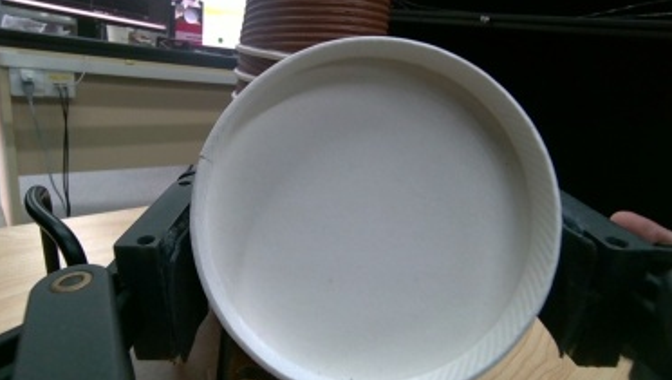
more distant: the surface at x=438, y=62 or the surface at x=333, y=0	the surface at x=333, y=0
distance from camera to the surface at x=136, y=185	83.1 inches
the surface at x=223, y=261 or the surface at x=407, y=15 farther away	the surface at x=407, y=15
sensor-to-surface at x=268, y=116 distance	3.1 inches
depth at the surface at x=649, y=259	2.8 inches
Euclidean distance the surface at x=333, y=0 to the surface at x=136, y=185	87.3 inches
